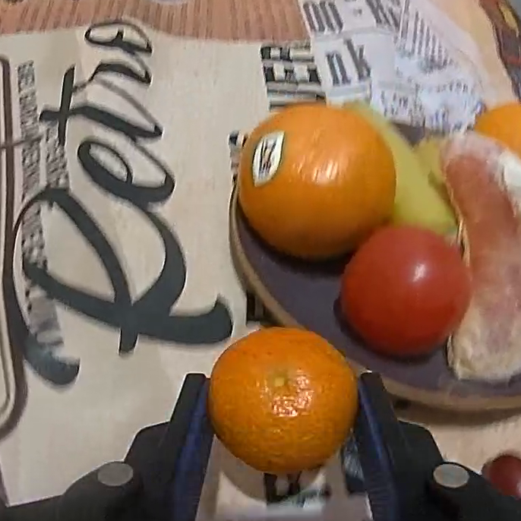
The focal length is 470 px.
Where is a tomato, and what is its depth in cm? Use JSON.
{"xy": [405, 287], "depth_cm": 15.5}
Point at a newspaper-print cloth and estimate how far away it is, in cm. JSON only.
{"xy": [0, 280], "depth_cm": 18.6}
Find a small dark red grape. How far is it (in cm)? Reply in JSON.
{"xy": [506, 472], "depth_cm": 14.7}
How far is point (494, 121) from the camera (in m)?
0.230
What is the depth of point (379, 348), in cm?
16.9
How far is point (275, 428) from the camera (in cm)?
9.7
